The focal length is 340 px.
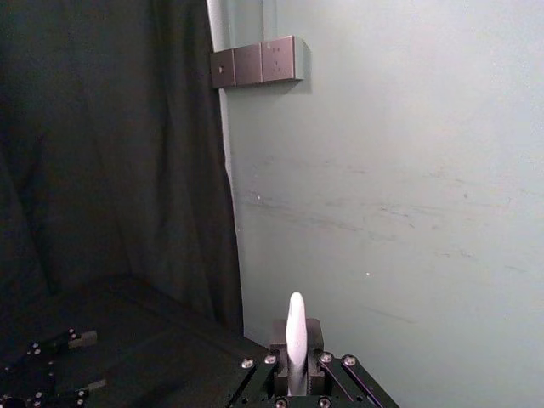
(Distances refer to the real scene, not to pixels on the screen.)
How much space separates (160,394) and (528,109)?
73.0 centimetres

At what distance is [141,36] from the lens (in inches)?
31.29

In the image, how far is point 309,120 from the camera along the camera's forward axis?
775mm

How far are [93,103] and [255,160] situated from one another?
41.2 cm

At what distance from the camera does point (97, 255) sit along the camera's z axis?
87.2 cm

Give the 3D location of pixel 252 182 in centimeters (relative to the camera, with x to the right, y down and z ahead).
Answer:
(-5.4, -6.2, 93.5)

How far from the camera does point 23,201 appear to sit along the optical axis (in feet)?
2.390

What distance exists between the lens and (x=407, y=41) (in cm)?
60.7

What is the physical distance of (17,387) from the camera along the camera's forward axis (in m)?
0.383

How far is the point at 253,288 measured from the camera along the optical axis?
103.3cm

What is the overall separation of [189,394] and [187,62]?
29.48 inches

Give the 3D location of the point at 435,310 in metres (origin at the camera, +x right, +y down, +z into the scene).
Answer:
(0.344, 0.223, 0.697)

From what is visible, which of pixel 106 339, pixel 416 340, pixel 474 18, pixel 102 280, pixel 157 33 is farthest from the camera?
pixel 102 280

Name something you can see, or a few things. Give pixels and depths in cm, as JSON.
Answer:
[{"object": "white spoon", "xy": [295, 336], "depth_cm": 14.1}, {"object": "wall socket strip", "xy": [255, 60], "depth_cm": 78.0}]

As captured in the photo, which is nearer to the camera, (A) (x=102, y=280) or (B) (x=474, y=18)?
(B) (x=474, y=18)

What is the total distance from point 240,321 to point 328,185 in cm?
57.2

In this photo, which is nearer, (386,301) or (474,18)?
(474,18)

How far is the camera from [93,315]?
2.376ft
